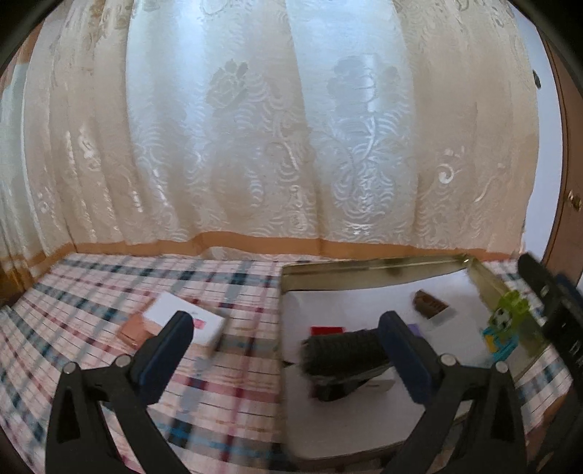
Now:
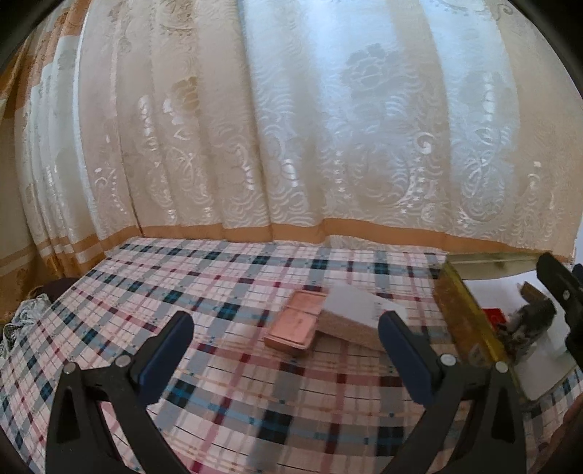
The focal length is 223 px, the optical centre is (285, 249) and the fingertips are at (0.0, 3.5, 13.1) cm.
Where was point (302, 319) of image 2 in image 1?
[142, 321]
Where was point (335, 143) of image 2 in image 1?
[202, 162]
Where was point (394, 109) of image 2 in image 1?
[242, 122]
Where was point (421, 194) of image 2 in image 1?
[279, 203]
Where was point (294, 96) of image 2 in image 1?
[158, 127]
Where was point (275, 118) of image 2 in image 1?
[142, 151]
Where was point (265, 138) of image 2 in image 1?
[138, 168]
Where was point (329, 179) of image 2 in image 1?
[199, 196]
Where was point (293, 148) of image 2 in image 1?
[158, 175]
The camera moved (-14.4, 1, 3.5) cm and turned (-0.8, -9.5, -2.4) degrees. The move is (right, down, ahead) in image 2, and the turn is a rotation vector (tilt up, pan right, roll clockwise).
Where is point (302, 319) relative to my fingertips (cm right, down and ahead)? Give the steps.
Same point in image 1: (142, 321)
Lens distortion: too large to triangulate
Depth by eye ~ 19.6 cm
Right of the camera ~ 1.6 cm
Down from the camera ~ 6.4 cm
Offset = (right, down, depth) - fingertips = (1.6, 6.4, 19.6) - (0.0, 3.5, 13.1) = (1.6, 2.9, 6.5) cm
Between the fingers? no
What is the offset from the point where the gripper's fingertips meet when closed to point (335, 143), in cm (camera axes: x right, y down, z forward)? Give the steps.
Same point in image 1: (202, 162)
Lens distortion: too large to triangulate
Depth by eye ~ 28.6 cm
Right of the camera ~ 7.2 cm
Down from the camera ~ -15.1 cm
Offset = (right, down, depth) - fingertips = (7.2, -15.1, 28.6) - (0.0, 3.5, 13.1) = (7.2, -18.6, 15.5) cm
Between the fingers? no
